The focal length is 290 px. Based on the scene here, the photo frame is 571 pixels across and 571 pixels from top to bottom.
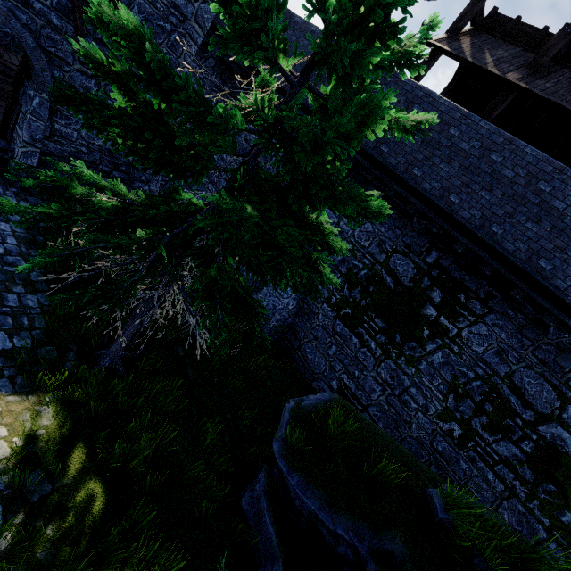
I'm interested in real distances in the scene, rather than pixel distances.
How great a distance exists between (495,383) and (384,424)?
3795 mm

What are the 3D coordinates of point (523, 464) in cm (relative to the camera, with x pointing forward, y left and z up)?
(821, -684, -514)

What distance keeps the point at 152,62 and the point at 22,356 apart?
5.61 m

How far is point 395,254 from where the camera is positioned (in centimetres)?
1023

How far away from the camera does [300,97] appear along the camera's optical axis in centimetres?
338

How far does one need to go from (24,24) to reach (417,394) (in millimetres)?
15222

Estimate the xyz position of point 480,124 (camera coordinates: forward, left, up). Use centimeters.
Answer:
(860, -587, 485)

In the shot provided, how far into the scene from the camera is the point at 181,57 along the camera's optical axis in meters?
9.58

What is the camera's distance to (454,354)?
9180 mm

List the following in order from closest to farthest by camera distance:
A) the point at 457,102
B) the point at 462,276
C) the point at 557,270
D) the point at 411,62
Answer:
the point at 411,62 < the point at 557,270 < the point at 462,276 < the point at 457,102

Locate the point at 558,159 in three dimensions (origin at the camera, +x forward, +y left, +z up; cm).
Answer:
(1052, -1004, 465)

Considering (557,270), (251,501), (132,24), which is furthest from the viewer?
(557,270)

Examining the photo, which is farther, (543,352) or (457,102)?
(457,102)

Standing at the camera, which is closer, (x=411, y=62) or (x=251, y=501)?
(x=411, y=62)

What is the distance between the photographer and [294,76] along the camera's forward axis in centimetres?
387

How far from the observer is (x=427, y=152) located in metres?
9.33

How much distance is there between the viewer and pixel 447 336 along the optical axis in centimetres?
930

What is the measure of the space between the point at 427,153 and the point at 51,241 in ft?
38.8

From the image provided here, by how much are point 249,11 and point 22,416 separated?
22.2 ft

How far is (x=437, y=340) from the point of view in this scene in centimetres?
945

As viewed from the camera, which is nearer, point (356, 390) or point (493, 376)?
point (493, 376)

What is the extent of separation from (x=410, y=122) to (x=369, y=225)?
7.24 meters

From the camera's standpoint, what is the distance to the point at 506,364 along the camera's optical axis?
27.8 feet
